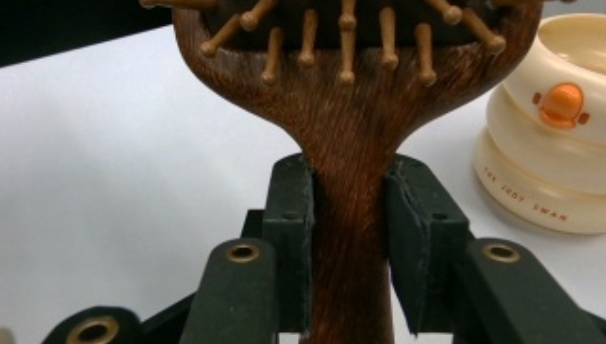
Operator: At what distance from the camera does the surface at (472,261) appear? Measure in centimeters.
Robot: approx. 6.4 centimeters
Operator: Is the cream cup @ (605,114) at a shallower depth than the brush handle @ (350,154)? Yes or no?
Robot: no
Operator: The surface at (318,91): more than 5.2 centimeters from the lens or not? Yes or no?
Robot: yes
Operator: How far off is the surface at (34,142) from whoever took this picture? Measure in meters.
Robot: approx. 0.324 meters
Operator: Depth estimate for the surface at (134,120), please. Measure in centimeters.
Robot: approx. 34.3 centimeters
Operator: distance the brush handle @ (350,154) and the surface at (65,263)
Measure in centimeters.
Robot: approx. 22.2 centimeters
